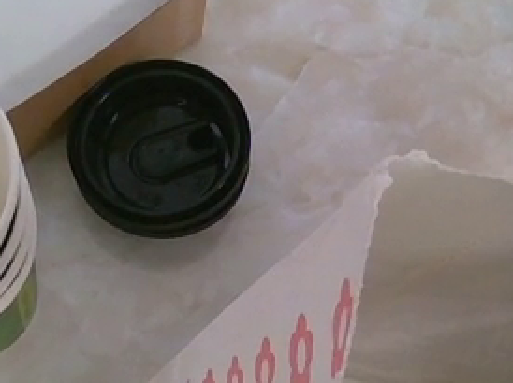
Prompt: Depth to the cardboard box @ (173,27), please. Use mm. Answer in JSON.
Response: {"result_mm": 384}

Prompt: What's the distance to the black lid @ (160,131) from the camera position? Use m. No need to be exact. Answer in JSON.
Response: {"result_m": 0.38}

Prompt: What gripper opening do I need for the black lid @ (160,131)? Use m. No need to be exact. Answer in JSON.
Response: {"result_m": 0.09}

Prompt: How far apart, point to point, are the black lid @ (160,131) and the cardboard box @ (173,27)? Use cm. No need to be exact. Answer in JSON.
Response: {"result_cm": 6}

